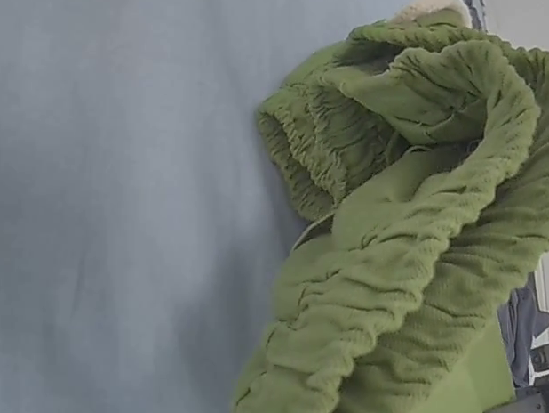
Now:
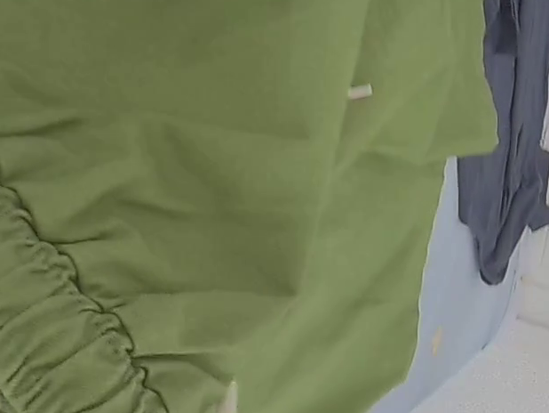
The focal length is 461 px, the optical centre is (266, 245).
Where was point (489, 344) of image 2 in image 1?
out of view
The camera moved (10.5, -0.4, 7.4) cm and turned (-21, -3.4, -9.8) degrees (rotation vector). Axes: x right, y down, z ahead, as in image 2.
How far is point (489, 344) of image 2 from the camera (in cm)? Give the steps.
Match in image 1: out of view, so can't triangulate
Depth ≈ 78.9 cm
